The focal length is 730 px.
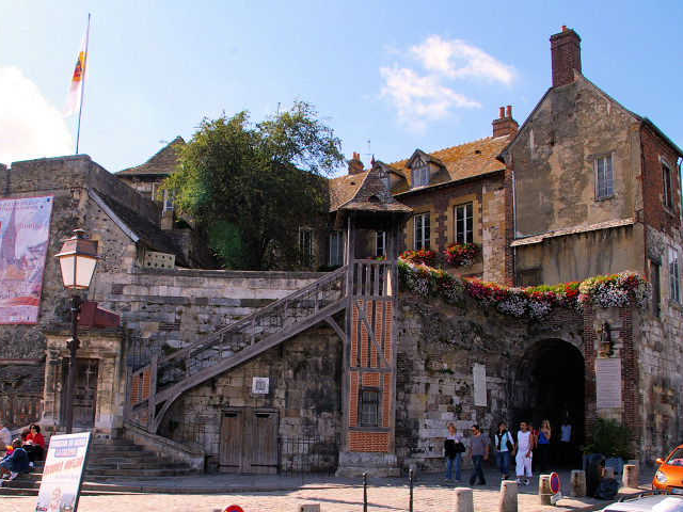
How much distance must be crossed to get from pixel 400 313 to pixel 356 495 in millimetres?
5194

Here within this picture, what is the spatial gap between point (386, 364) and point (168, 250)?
8.09 m

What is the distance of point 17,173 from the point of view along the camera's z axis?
19.8m

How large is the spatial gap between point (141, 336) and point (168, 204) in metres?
9.81

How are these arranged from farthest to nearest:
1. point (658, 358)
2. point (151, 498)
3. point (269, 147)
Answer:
point (269, 147)
point (658, 358)
point (151, 498)

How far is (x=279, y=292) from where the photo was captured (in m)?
17.8

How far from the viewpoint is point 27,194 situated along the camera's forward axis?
19.5 metres

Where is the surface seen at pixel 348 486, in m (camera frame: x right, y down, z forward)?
(0.13, 4.28, 13.56)

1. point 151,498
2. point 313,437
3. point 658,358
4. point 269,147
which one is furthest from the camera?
point 269,147

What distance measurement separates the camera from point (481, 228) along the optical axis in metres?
23.6

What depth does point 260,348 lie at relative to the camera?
15604mm

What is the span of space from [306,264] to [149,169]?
28.1 ft

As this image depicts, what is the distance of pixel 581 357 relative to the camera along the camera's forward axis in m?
21.3

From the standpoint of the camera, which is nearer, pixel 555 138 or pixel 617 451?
pixel 617 451

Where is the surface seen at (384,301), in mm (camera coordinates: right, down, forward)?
(956, 1003, 16182)

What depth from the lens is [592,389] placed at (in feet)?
60.6

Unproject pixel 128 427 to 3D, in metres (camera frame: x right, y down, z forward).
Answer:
(-4.40, 3.54, 15.17)

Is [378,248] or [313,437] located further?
[378,248]

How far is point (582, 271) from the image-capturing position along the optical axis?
20.6 m

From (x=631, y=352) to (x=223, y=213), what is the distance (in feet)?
39.8

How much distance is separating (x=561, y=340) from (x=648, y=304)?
2382 mm

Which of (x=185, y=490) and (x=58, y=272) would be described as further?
(x=58, y=272)

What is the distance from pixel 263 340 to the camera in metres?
15.6
